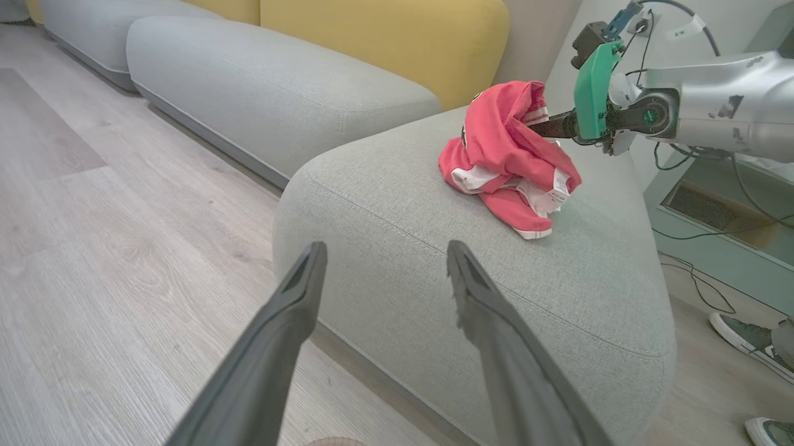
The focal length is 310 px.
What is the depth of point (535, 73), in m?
1.165
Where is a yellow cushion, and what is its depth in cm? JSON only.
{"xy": [434, 41], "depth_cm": 105.8}
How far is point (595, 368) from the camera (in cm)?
29.9
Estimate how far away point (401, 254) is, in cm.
36.3
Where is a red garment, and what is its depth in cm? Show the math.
Position in the image: (500, 163)
Opposite edges: (466, 112), (574, 189)
Apparent size = sqrt((574 - 466)**2 + (189 - 112)**2) = 133 px
True size ~ 17.0 cm
Distance = focal length * true size / apparent size = 310 * 17.0 / 133 = 39.6 cm
